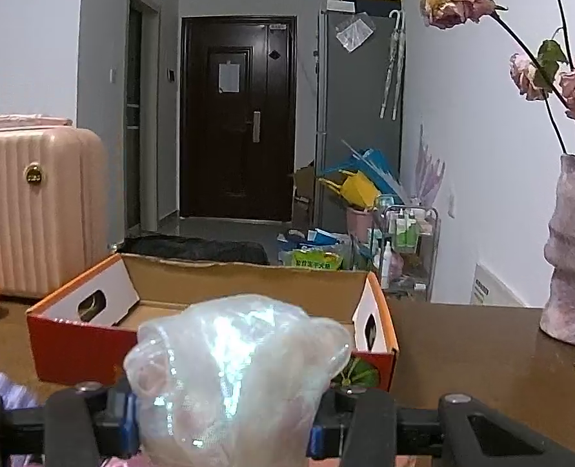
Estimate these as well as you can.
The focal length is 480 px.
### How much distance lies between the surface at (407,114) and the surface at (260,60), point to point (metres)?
approximately 2.29 m

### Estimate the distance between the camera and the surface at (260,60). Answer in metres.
approximately 4.68 m

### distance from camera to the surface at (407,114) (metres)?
approximately 2.89 m

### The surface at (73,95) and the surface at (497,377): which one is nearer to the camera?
the surface at (497,377)

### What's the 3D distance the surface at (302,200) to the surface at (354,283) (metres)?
approximately 4.05 m

